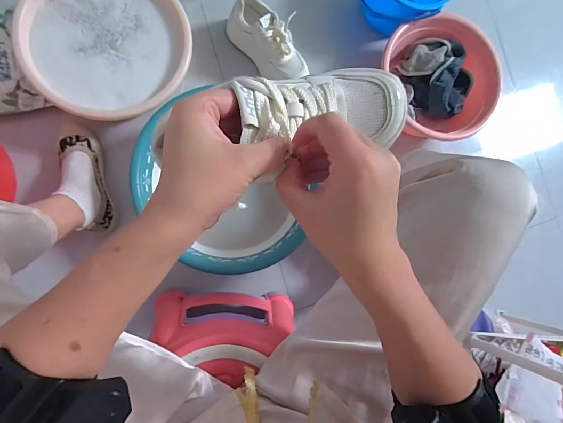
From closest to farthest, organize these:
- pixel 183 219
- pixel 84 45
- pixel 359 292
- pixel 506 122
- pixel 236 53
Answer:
pixel 183 219, pixel 359 292, pixel 84 45, pixel 236 53, pixel 506 122

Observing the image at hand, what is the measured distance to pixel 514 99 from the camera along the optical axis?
1053mm

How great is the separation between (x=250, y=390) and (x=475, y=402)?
0.748 feet

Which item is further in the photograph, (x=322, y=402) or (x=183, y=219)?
(x=322, y=402)

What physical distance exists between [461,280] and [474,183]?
105 millimetres

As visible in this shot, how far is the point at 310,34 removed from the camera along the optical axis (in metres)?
0.862

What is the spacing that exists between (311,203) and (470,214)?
0.208 metres

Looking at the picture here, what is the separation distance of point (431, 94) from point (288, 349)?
74.9 centimetres

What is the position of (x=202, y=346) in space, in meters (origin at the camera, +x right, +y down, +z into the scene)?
(-0.114, 0.196, 0.455)

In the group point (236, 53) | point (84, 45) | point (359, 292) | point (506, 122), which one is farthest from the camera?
point (506, 122)

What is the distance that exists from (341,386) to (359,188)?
26.2cm

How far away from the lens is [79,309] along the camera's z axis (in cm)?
19.7

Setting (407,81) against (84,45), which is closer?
(84,45)

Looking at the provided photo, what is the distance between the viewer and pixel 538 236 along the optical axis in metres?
0.957

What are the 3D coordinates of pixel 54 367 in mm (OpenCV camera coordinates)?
(-141, 97, 194)

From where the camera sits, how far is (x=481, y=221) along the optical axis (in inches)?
13.13

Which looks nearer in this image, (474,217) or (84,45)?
(474,217)

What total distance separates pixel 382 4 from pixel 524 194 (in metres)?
0.661

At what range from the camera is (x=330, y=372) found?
1.193 ft

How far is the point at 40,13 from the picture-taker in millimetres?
646

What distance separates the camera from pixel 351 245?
0.220 metres

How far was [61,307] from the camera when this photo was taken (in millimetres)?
196

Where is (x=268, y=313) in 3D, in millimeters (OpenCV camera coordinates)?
(-24, 194, 603)
